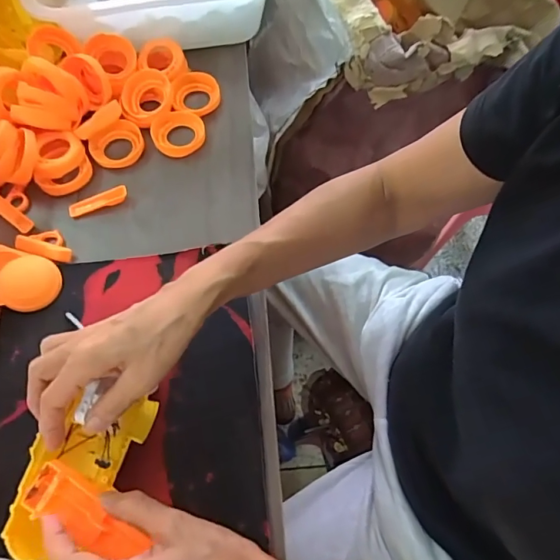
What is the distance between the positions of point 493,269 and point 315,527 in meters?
0.316

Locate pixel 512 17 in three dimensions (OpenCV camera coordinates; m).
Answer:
(0.356, -0.402, 0.679)

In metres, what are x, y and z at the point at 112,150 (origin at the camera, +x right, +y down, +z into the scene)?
(-0.189, -0.146, 0.497)

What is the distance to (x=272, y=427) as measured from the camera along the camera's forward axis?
0.374 m

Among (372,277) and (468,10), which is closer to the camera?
(372,277)

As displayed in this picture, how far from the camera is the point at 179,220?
0.471 metres

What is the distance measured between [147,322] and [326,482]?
30.5 cm

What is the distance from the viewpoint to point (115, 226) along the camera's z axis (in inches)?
18.30

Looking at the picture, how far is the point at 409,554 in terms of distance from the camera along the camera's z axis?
15.76 inches

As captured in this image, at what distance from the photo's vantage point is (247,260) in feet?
1.081

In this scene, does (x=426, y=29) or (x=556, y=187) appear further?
(x=426, y=29)

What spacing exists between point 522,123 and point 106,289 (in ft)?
1.192

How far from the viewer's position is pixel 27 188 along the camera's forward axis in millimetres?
471

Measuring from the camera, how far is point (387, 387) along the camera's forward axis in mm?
474

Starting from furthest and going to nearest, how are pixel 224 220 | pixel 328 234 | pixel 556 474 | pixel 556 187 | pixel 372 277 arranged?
pixel 372 277
pixel 224 220
pixel 328 234
pixel 556 187
pixel 556 474

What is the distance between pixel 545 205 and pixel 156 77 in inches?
16.97

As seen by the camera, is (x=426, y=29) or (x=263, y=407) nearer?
(x=263, y=407)

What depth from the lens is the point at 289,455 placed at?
3.303 feet

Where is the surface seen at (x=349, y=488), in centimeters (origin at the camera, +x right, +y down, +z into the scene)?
(7.4, 22.4, 47.5)

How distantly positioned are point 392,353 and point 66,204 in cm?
38.5

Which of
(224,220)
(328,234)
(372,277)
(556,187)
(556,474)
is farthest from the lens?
(372,277)

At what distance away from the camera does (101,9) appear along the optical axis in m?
0.470

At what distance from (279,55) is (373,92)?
0.236 m
